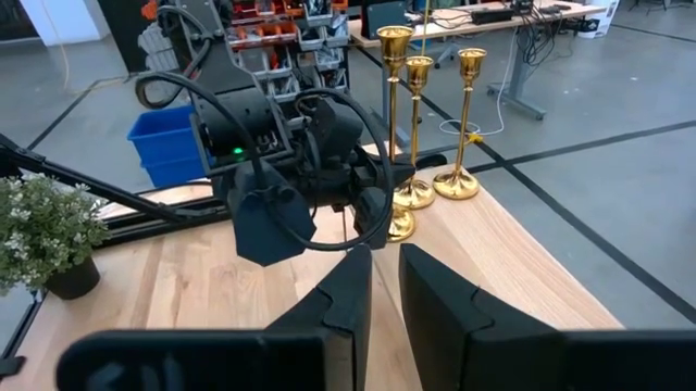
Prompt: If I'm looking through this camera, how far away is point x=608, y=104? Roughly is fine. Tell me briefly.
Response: Along the camera's viewing axis, point x=608, y=104 is 299 centimetres out.

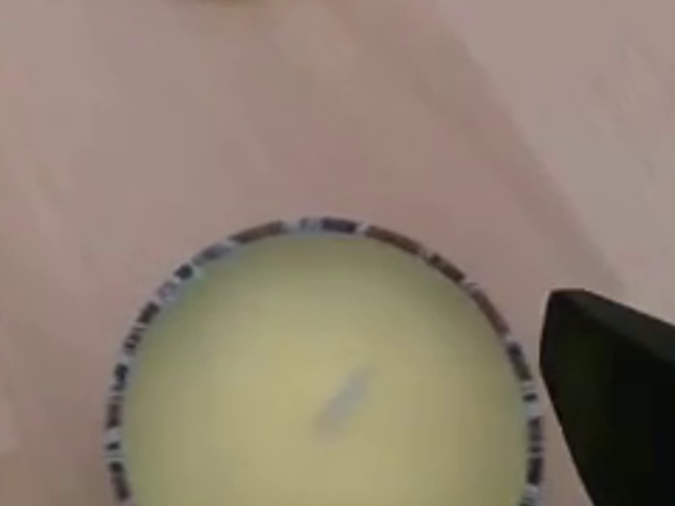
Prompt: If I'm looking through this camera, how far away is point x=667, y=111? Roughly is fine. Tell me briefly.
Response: Along the camera's viewing axis, point x=667, y=111 is 18 centimetres out.

